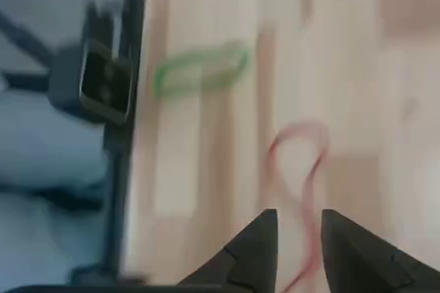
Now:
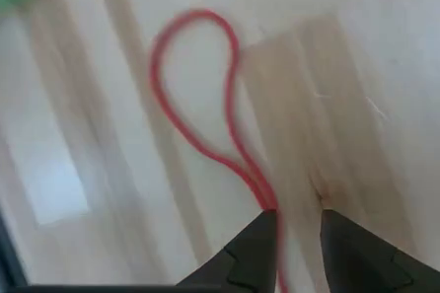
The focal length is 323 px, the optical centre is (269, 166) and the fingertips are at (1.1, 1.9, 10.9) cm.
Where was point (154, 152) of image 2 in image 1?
[253, 197]
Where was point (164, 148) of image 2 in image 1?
[261, 196]
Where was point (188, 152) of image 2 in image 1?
[275, 201]
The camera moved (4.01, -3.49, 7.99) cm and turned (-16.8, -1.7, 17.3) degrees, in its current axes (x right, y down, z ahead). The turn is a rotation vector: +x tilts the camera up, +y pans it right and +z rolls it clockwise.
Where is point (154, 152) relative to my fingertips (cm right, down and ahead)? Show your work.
Same point in image 1: (253, 197)
Lens distortion: small
With the camera's turn undone = (253, 197) rotated by (16.8, 1.7, -17.3) degrees = (258, 105)
Parallax in x = 258 - 154 = 104 px
Pixels from centre = 258 - 269 = -11 px
Depth = (focal length * move right - pixels from centre * move ahead) / parallax = (323 * 4.01 - (-11) * 7.99) / 104 = (1295.23 - (-87.89)) / 104 = 1383.12 / 104 = 13.3 cm
Right of the camera = (x - centre x) * depth / focal length = (154 - 269) * 13.3 / 323 = -4.7 cm
Down from the camera = (y - centre y) * depth / focal length = (152 - 166) * 13.3 / 323 = -0.6 cm
Offset = (right, down, depth) - fingertips = (-4.7, -0.6, 13.3) - (1.1, 1.9, 10.9) = (-5.8, -2.5, 2.4) cm
Between the fingers? no
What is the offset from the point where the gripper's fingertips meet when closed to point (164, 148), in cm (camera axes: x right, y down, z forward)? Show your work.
Same point in image 1: (261, 196)
Lens distortion: small
With the camera's turn undone = (261, 196) rotated by (16.8, 1.7, -17.3) degrees = (265, 101)
Parallax in x = 265 - 164 = 101 px
Pixels from centre = 265 - 269 = -4 px
Depth = (focal length * move right - pixels from centre * move ahead) / parallax = (323 * 4.01 - (-4) * 7.99) / 101 = (1295.23 - (-31.96)) / 101 = 1327.19 / 101 = 13.1 cm
Right of the camera = (x - centre x) * depth / focal length = (164 - 269) * 13.1 / 323 = -4.3 cm
Down from the camera = (y - centre y) * depth / focal length = (148 - 166) * 13.1 / 323 = -0.7 cm
Offset = (right, down, depth) - fingertips = (-4.3, -0.7, 13.1) - (1.1, 1.9, 10.9) = (-5.4, -2.6, 2.2) cm
Between the fingers? no
